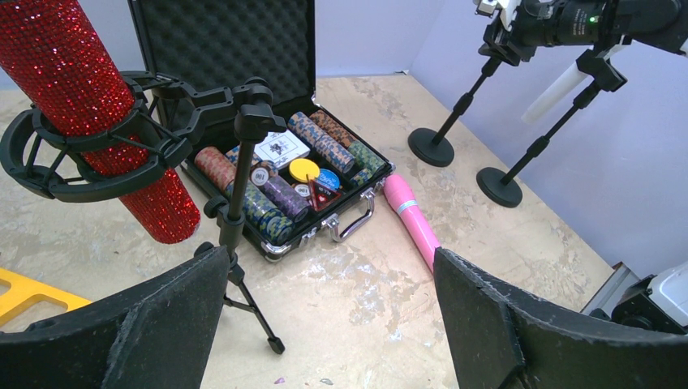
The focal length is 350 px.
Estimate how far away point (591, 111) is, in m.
0.723
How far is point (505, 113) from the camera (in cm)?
85.5
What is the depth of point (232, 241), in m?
0.308
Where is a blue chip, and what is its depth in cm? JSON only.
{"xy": [328, 178], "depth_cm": 57.8}
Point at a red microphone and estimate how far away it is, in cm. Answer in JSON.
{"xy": [56, 61], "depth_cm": 14.3}
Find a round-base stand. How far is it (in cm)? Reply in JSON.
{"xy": [502, 194], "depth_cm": 74.2}
